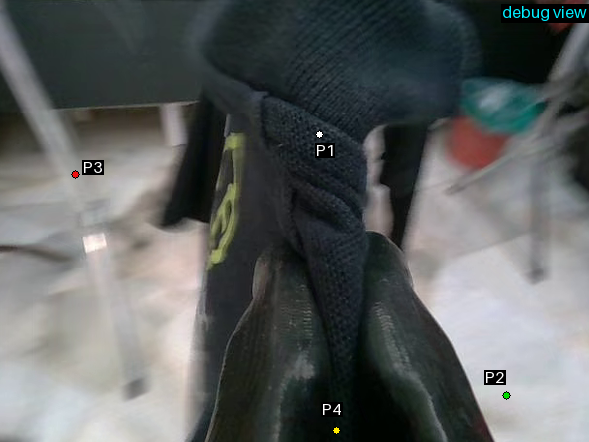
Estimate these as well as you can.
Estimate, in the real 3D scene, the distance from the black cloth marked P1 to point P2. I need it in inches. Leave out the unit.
38.3
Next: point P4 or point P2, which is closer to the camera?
point P4
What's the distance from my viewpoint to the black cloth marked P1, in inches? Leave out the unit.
2.7
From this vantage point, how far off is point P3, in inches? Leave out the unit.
28.0
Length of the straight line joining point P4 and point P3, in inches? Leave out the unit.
30.5
